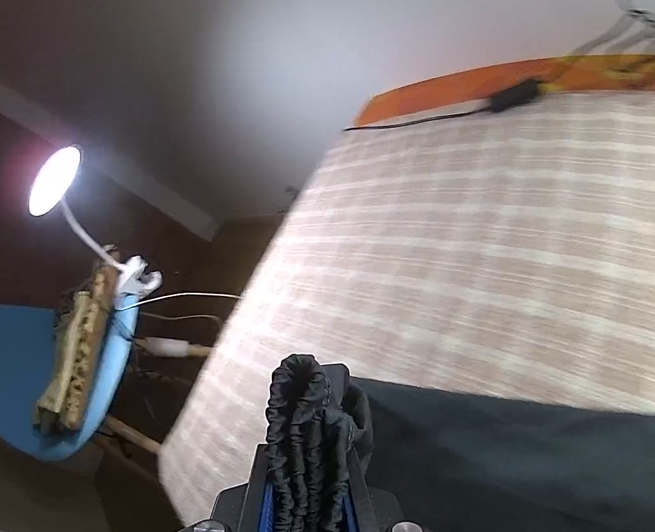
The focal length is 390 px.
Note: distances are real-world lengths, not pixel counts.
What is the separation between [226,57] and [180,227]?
1101mm

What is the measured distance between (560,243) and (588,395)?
0.356 ft

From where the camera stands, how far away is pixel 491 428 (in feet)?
0.661

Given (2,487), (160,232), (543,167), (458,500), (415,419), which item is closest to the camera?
(458,500)

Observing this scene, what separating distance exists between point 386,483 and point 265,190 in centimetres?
100.8

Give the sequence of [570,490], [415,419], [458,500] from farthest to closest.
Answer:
[415,419]
[458,500]
[570,490]

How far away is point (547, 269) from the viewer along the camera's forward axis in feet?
0.788

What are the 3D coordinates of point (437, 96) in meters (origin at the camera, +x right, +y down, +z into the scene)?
(0.134, -0.213, 0.445)

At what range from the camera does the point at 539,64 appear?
13.54 inches

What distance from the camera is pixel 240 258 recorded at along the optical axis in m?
1.424

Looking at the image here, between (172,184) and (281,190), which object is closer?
(281,190)

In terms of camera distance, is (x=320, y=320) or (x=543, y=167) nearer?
(x=543, y=167)

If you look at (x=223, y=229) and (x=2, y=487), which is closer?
(x=2, y=487)

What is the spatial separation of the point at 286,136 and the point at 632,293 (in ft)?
2.400

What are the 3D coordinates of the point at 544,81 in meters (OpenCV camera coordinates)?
(0.217, -0.199, 0.330)

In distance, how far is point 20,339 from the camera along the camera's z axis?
0.757 m

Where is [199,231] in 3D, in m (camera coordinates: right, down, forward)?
(-0.545, -0.164, 1.658)

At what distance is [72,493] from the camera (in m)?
1.159

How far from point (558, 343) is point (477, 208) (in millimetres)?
139

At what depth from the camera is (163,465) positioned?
45.0 centimetres

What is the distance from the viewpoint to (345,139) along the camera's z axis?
54.9cm

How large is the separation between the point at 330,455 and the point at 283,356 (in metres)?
0.297

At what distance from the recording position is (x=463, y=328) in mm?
262
